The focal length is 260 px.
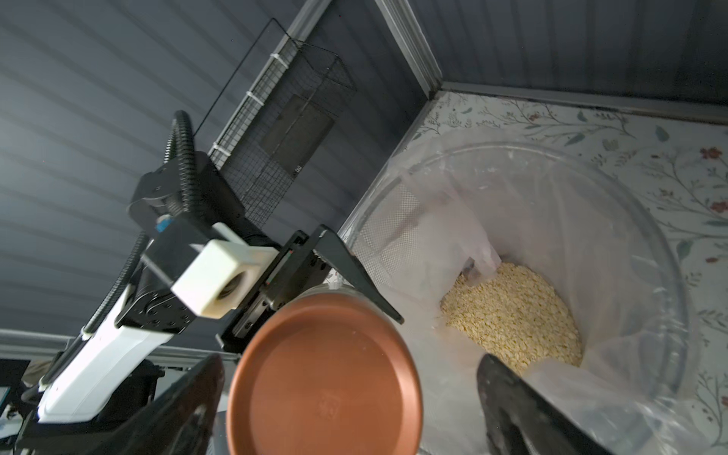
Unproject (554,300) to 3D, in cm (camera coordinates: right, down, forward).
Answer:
(30.1, 10.8, 37.9)

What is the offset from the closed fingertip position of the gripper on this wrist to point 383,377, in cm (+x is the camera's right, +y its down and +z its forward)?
(1.1, 0.5, 0.3)

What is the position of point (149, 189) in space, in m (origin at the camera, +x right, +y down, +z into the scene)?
(-0.161, -0.025, 0.202)

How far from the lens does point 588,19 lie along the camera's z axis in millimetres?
382

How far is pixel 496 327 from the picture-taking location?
392 millimetres

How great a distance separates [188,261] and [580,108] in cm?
65.5

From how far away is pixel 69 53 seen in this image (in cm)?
39.3

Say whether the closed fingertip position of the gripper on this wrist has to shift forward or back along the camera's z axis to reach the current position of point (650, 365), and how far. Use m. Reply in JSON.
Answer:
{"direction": "forward", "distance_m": 0.047}

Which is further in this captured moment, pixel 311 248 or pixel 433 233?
pixel 433 233

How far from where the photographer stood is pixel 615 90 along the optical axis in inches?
17.39

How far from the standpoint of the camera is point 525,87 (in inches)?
22.23

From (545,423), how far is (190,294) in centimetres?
14.2

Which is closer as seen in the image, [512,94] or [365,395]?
[365,395]

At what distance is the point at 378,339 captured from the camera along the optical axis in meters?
0.100

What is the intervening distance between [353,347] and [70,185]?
0.623 meters

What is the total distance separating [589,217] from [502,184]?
0.069 m

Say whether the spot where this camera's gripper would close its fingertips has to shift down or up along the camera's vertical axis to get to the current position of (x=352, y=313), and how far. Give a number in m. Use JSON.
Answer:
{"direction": "up", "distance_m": 0.018}

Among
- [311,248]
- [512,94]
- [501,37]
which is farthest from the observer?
[512,94]

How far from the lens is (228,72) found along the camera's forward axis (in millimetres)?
503

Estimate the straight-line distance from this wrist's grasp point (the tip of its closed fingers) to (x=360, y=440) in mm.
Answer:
26

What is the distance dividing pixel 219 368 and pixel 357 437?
2.24 inches

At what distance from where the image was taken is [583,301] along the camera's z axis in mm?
283

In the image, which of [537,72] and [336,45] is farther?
[336,45]

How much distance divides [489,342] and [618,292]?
0.240 metres

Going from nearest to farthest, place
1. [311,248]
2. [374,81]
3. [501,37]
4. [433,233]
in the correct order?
[311,248] < [433,233] < [501,37] < [374,81]

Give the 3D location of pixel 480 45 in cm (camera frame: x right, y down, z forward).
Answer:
(27.7, -35.9, 55.1)

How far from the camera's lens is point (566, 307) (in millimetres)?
367
